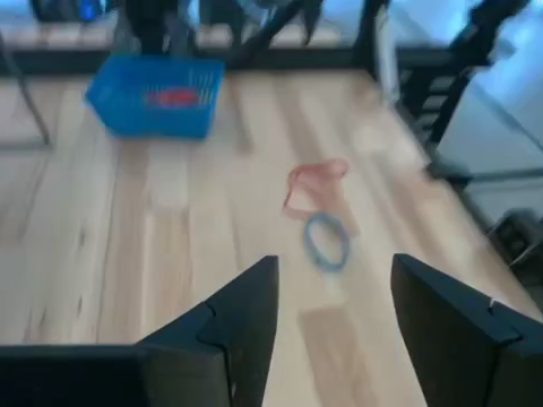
### Camera-to-point at (455, 213) range (millimetres)?
420 mm

### Let me know the depth of the point at (48, 339). [millimetres]
306 mm

### I'm trying to tell which is farther from the camera, the point at (475, 152) or the point at (229, 369).
the point at (475, 152)

